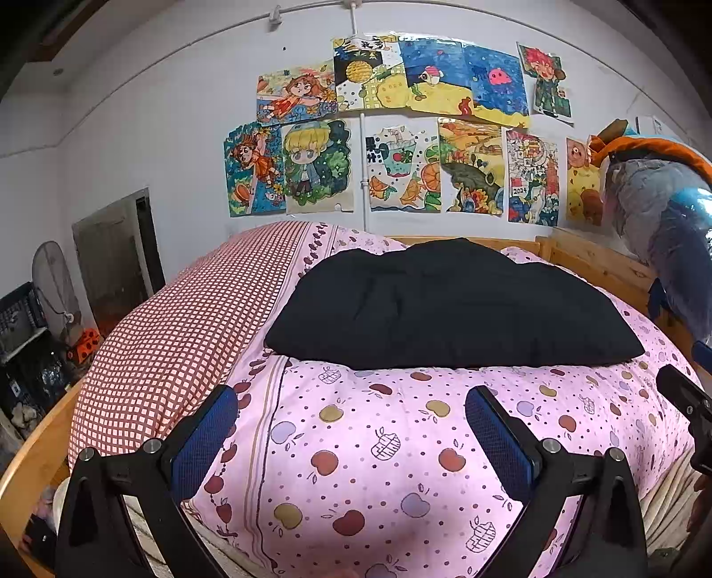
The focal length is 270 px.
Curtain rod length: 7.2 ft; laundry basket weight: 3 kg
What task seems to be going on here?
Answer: The grippers seem to be about to handle or fold the dark cloth item lying on the bed.
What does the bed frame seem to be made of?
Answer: Light-coloured wood
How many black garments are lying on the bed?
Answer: There is one black garment on the bed.
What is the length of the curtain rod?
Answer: The curtain rod is 7.2 ft long.
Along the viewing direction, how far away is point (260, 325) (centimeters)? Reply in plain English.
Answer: It's about 37.0 cm away.
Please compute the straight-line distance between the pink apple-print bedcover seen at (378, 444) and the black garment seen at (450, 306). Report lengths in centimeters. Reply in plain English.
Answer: Somewhere around 15.9 cm.
